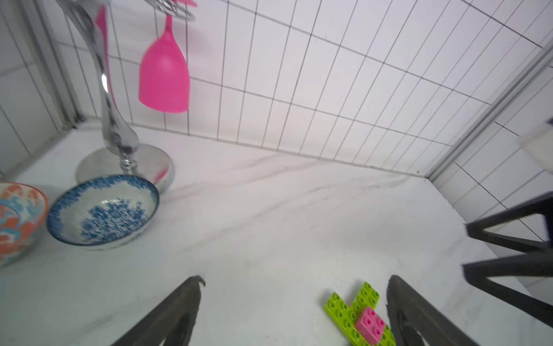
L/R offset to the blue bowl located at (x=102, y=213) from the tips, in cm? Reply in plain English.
The side-to-side move that centers the gripper on the blue bowl located at (x=102, y=213) is 28.5 cm to the left.
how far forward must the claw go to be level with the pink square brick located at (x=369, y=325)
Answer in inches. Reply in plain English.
In the gripper's forward direction, the gap from the tips to the pink square brick located at (x=369, y=325) measures 3.8 in.
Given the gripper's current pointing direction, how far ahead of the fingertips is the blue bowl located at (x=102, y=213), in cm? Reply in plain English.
The approach-axis offset between the TCP and the blue bowl located at (x=102, y=213) is 18.3 cm.
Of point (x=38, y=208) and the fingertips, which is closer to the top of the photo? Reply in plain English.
Point (x=38, y=208) is nearer the top of the photo than the fingertips.
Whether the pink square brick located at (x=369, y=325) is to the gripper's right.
yes
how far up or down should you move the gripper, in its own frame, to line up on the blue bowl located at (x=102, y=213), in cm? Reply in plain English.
In gripper coordinates, the vertical correction needed to align with the blue bowl located at (x=102, y=213) is 10.2 cm down.
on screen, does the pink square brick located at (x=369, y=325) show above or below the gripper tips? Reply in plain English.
The pink square brick located at (x=369, y=325) appears below the gripper tips in the 2D image.
